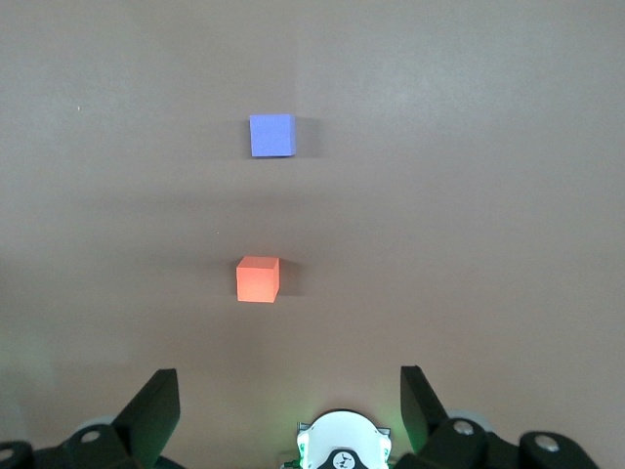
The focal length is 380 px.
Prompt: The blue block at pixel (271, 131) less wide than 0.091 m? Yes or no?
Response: yes

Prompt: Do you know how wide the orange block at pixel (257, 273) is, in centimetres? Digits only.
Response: 6.9

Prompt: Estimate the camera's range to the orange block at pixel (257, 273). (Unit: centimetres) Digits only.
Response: 62.4

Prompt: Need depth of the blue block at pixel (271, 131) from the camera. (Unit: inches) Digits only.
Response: 21.9

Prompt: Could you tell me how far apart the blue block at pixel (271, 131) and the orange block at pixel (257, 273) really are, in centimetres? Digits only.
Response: 22.7

